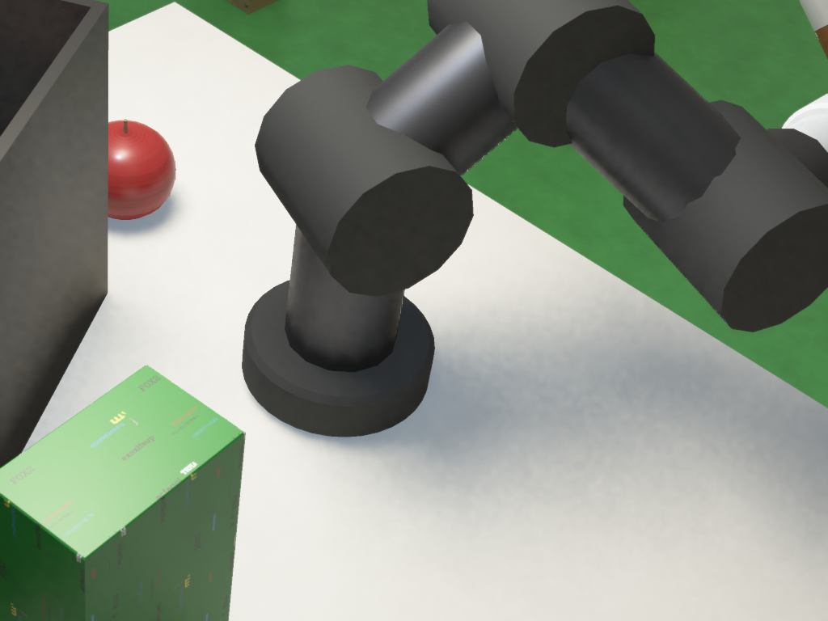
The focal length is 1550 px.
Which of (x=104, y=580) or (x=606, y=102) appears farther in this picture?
(x=606, y=102)

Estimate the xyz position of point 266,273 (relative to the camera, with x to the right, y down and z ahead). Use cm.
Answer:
(-10.0, -2.5, 105.2)

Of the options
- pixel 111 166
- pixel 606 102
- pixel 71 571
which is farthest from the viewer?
pixel 111 166

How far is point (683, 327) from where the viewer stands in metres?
1.070

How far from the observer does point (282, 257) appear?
1.066 meters

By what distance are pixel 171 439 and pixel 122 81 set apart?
0.554m

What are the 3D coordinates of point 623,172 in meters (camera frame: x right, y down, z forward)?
(0.117, -0.077, 0.863)

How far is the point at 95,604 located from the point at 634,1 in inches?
97.96

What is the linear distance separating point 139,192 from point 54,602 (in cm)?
40.8

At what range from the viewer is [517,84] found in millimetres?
823

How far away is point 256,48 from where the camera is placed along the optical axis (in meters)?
2.698

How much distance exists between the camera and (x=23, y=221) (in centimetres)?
81.3

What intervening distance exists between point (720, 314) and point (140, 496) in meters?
0.349

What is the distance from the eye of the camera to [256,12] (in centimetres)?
278.1

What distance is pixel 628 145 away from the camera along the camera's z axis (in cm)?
85.2

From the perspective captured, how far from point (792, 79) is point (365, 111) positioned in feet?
7.048

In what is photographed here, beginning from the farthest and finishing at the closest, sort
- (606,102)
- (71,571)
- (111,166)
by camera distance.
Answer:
(111,166), (606,102), (71,571)

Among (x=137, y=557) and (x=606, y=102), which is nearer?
(x=137, y=557)

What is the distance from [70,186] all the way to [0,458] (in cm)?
15.8

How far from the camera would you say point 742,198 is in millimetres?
837

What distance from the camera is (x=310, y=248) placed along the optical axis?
89.2 cm

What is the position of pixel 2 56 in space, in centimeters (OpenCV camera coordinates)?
(-23.8, -14.7, 89.9)
